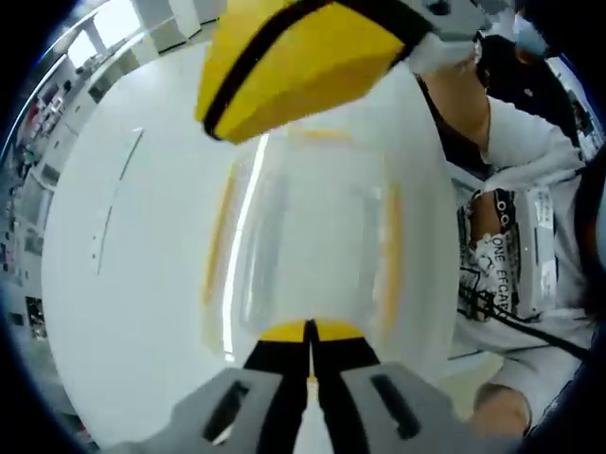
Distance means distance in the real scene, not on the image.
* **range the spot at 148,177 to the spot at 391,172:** 36.5 cm
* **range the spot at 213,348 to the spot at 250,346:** 4.6 cm
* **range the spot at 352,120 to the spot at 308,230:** 18.4 cm
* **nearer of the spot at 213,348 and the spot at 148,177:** The spot at 213,348
